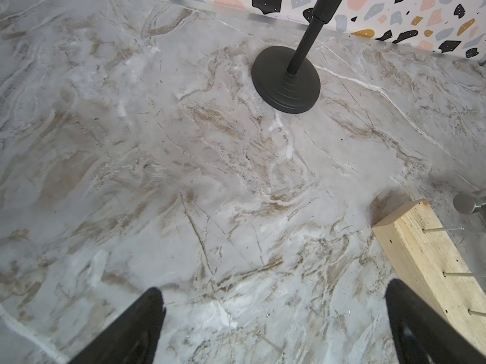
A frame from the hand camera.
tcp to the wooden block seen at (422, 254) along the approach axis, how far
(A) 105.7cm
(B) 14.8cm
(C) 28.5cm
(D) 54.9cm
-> B
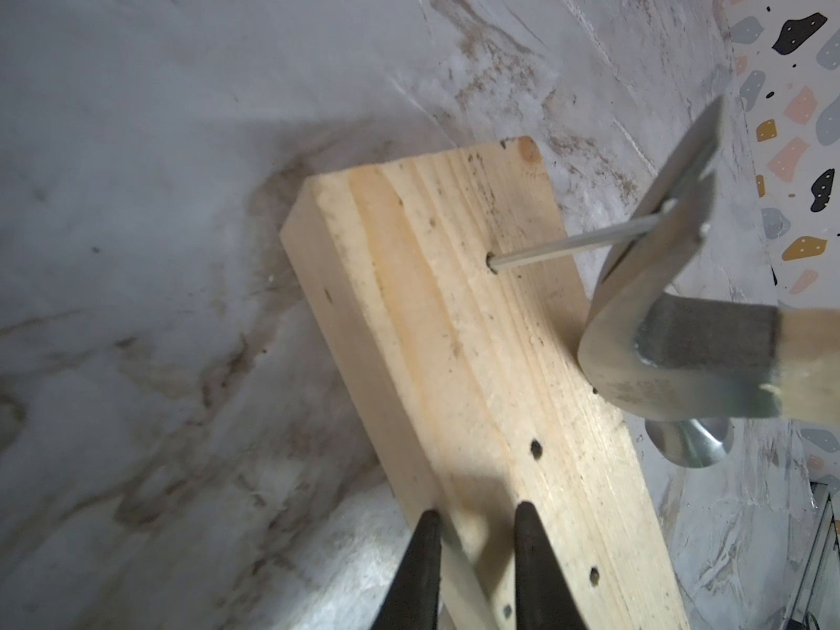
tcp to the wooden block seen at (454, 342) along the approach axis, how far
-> 1.5cm
